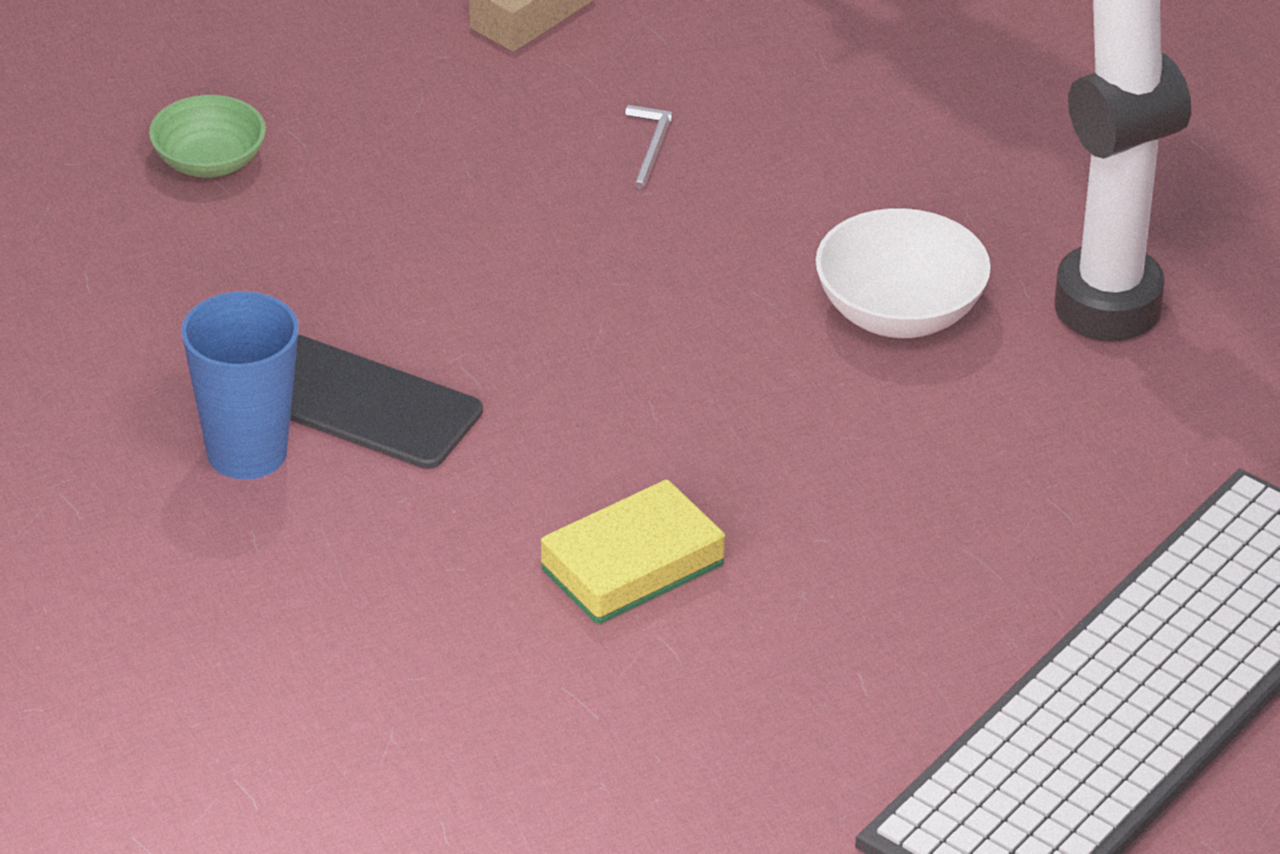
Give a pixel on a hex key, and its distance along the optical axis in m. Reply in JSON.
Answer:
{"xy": [655, 139], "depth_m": 3.283}

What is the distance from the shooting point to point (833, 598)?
293.5 centimetres

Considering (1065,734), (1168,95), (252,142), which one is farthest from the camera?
(252,142)

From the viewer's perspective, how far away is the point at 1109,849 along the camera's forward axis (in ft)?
9.031

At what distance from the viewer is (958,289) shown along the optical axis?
315.2cm

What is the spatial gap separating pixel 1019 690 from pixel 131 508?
0.602 m

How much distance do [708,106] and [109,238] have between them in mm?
456

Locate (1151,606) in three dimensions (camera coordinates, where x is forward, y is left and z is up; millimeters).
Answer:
(2909, -329, -116)

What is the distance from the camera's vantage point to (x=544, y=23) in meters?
3.385

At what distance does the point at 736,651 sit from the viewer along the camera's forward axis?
2897 mm

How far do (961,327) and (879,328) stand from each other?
0.074 metres

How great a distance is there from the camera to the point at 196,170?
3226 millimetres

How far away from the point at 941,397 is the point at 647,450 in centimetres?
20.9

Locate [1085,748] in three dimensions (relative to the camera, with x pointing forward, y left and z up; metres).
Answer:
(2.812, -0.277, -0.200)

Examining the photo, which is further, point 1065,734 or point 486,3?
point 486,3

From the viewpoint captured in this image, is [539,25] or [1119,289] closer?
[1119,289]

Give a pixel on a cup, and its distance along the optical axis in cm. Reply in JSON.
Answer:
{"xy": [242, 379], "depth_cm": 294.0}

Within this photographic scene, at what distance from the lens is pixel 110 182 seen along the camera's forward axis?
10.655ft

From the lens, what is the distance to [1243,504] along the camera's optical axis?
9.788 feet
